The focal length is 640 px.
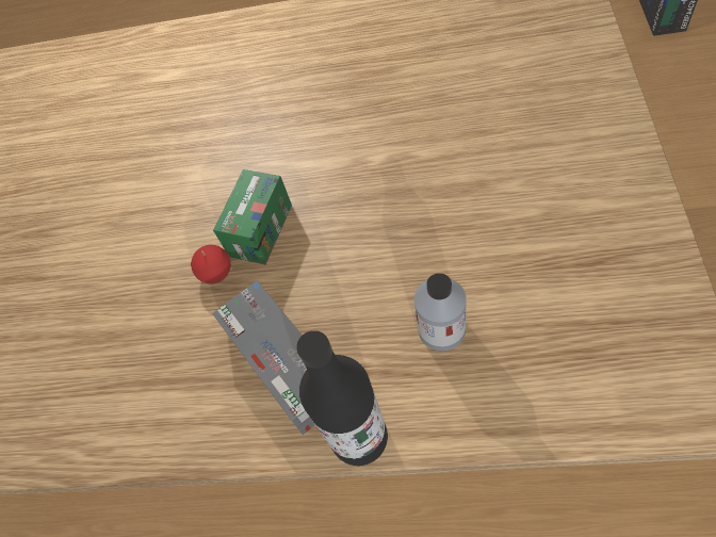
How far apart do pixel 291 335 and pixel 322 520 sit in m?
0.81

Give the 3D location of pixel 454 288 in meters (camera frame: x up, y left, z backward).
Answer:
(-0.024, -0.119, -0.794)

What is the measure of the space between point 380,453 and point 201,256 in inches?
15.17

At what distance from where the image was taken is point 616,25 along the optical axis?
1125mm

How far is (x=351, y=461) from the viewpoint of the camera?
2.607 ft

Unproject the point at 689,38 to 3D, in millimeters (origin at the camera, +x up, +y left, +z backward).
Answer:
(718, -1037, -2051)

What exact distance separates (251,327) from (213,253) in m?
0.15

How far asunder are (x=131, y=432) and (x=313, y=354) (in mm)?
440

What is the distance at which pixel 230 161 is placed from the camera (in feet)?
3.60

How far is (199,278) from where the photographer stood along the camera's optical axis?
3.103 ft

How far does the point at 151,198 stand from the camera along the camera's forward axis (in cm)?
108.0

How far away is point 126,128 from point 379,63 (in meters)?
0.49

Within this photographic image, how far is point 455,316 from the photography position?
0.79m

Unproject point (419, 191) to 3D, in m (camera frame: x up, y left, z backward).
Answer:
(0.121, -0.096, -1.009)

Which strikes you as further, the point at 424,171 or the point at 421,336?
the point at 424,171

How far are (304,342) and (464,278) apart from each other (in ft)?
1.33

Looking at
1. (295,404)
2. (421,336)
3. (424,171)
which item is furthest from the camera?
(424,171)

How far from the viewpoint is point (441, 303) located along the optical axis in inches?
30.82

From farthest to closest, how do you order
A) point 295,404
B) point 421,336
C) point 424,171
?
point 424,171 > point 421,336 > point 295,404

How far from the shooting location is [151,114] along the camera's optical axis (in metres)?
1.18

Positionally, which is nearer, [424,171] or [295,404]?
[295,404]

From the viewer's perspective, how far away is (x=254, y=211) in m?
0.94
